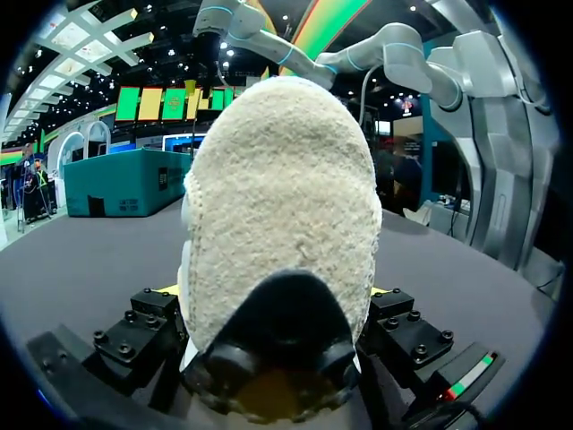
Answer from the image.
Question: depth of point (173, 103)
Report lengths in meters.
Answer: 4.273 meters.

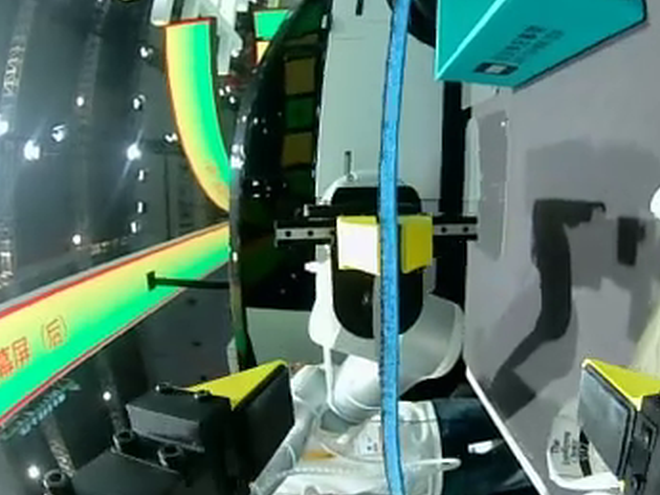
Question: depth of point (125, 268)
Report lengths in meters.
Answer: 6.376 meters.

